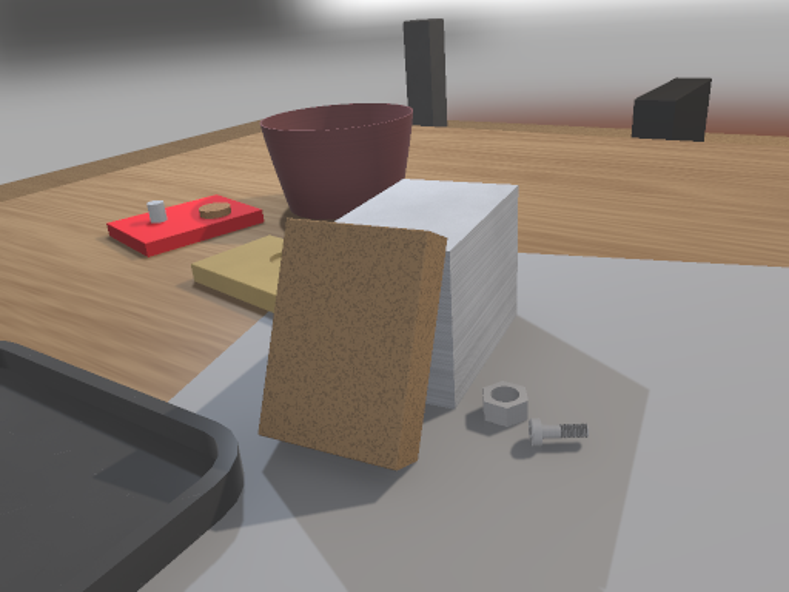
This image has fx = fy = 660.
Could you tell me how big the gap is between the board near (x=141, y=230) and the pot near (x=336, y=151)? 2.7 cm
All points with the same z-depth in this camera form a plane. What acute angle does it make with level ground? 65°
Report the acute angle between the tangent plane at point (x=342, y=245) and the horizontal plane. 63°
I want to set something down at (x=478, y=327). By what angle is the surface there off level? 90°
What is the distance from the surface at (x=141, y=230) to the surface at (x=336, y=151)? 17.7 cm
